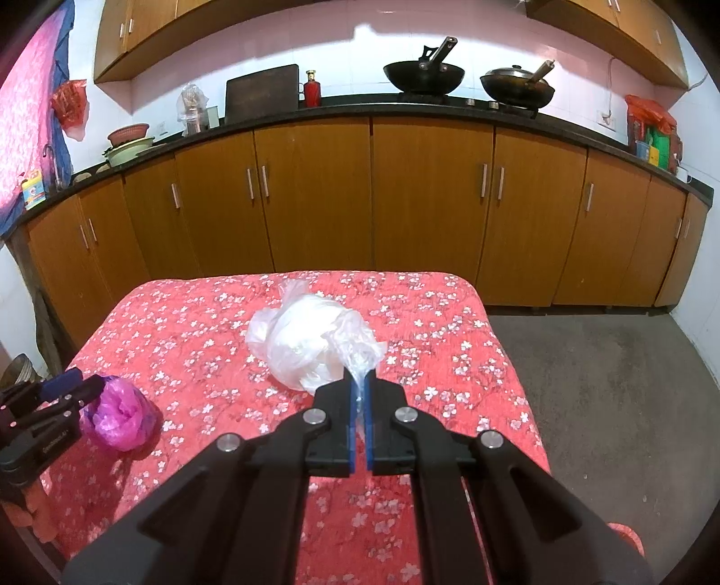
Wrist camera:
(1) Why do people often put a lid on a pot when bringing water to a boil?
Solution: A lid traps heat and steam, so the water boils faster.
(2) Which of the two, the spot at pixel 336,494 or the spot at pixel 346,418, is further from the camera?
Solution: The spot at pixel 336,494 is more distant.
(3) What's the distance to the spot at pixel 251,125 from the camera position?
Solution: The depth is 73.2 centimetres.
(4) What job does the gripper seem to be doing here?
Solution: Handling a white plastic bag
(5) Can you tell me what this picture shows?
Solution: A black gripper reaches toward a white plastic bag on a red floral tablecloth, with a pink bag to the left and a kitchen counter with brown cabinets behind.
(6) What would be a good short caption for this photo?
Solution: Gripper handling a bag in a kitchen
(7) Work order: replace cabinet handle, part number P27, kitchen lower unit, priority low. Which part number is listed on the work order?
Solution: P27
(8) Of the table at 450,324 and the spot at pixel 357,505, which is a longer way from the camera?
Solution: The table at 450,324, by depth.
